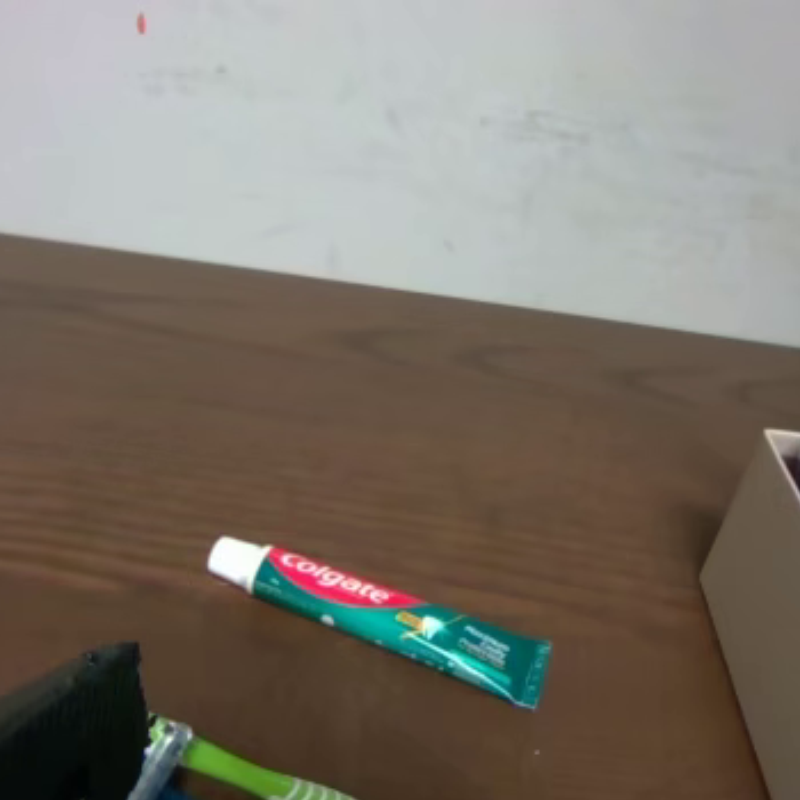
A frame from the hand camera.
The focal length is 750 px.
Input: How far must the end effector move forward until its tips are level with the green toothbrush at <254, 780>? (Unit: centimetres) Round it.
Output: 9 centimetres
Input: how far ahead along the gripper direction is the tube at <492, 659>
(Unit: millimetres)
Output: 152 millimetres
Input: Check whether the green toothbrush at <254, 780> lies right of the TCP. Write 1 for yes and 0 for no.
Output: 0
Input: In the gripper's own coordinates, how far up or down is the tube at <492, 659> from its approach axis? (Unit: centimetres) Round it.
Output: 15 centimetres down
